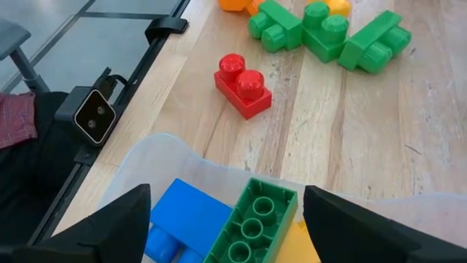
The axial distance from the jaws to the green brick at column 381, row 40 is 19 centimeters.
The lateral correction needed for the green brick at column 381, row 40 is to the right.
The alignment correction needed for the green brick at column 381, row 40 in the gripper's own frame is 17 centimeters to the right and 7 centimeters up.
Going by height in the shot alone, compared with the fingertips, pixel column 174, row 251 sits lower.
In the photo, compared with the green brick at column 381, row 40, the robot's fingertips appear lower.
